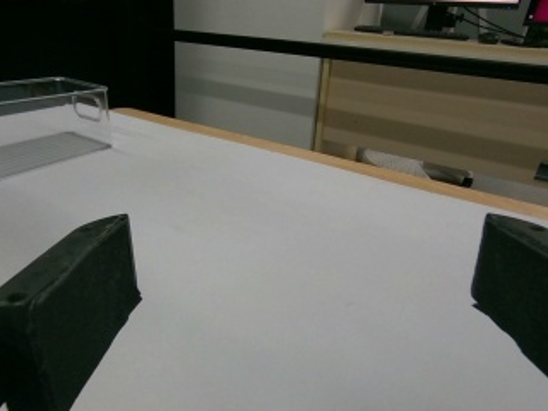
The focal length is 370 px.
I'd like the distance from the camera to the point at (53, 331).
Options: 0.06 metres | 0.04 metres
0.06 metres
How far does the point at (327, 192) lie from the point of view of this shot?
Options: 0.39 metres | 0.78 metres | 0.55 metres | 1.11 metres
0.39 metres
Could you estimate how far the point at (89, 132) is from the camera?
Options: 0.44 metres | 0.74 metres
0.44 metres
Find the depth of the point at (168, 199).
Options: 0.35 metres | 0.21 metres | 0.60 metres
0.35 metres
